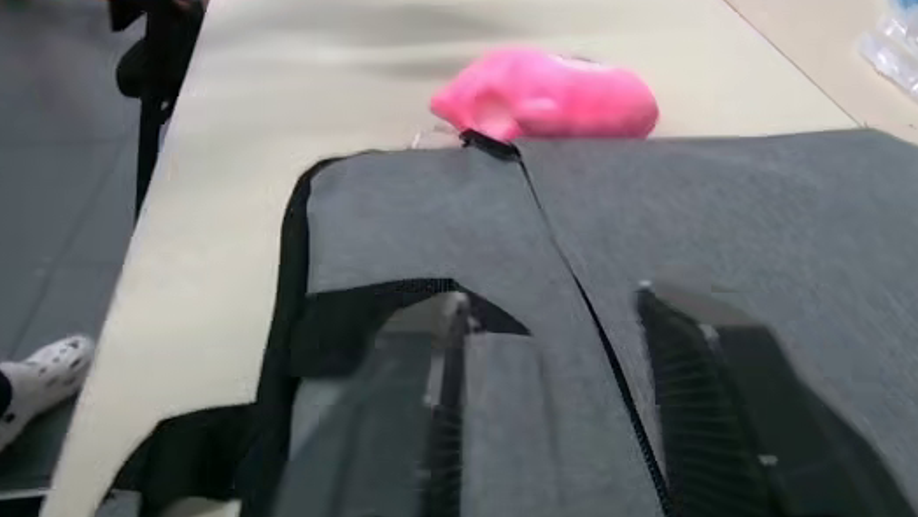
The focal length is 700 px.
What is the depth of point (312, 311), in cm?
21.1
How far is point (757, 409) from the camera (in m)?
0.067
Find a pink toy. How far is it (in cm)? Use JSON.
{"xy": [515, 93], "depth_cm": 31.5}
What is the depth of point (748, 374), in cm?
7.1
